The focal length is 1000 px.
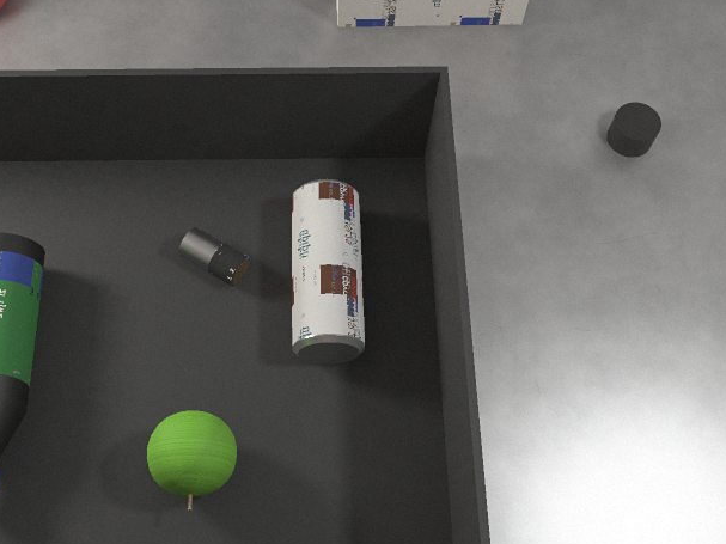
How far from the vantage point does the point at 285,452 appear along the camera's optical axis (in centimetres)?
72.4

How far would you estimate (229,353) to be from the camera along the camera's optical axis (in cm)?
75.4

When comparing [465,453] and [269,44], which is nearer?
[465,453]

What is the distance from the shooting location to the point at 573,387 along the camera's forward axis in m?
0.759

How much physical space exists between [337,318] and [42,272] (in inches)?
9.02

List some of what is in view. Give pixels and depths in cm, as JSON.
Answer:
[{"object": "battery", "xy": [214, 256], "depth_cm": 76.0}, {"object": "can", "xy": [327, 273], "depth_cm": 72.8}]

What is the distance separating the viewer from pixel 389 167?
830mm

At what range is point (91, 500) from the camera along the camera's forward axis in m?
0.702

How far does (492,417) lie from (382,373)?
8.7 centimetres

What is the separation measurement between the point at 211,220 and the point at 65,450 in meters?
0.212

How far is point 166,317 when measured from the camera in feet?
2.507

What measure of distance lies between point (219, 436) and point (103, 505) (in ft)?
0.346

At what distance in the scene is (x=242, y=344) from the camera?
0.757m

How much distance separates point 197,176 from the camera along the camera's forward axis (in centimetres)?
81.9

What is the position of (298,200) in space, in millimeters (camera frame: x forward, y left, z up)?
(765, 50, 55)

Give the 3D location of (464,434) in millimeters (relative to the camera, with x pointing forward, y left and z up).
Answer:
(642, -64, -103)
